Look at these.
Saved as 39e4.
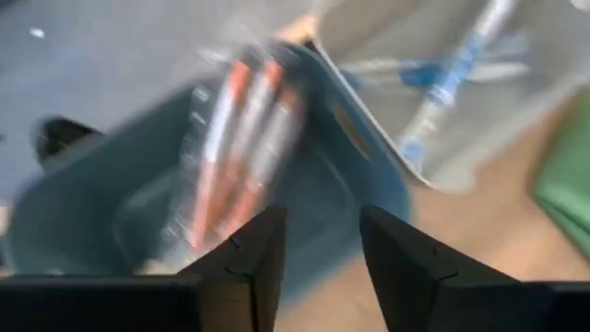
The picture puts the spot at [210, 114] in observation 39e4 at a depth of 19.3cm.
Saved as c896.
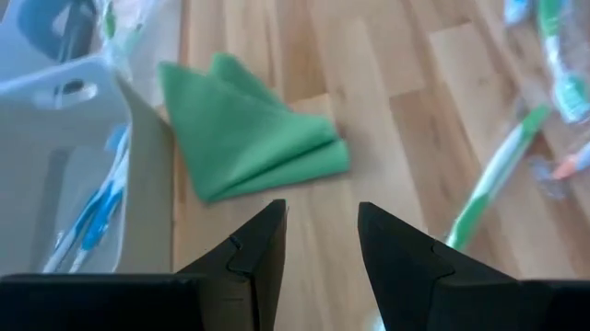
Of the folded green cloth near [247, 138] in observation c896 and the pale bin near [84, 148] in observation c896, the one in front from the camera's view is the folded green cloth.
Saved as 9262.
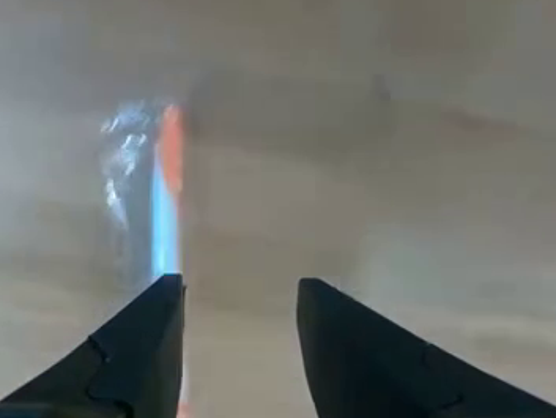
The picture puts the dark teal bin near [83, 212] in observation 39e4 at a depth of 19.1cm.
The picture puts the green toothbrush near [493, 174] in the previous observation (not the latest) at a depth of 18.7cm.
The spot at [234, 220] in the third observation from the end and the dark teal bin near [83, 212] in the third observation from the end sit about 9.7cm from each other.
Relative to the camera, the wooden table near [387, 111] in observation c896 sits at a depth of 23.0cm.
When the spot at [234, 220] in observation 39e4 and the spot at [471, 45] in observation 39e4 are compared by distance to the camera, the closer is the spot at [234, 220] in observation 39e4.
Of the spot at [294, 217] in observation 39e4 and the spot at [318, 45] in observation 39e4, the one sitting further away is the spot at [294, 217] in observation 39e4.
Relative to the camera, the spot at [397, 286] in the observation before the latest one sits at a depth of 7.4cm.
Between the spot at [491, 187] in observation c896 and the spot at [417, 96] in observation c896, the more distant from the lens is the spot at [417, 96] in observation c896.
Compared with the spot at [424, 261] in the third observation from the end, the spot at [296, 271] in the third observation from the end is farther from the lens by 17.0cm.
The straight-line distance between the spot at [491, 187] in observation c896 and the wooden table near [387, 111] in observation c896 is 8.9cm.
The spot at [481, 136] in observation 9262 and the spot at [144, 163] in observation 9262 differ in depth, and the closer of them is the spot at [144, 163] in observation 9262.
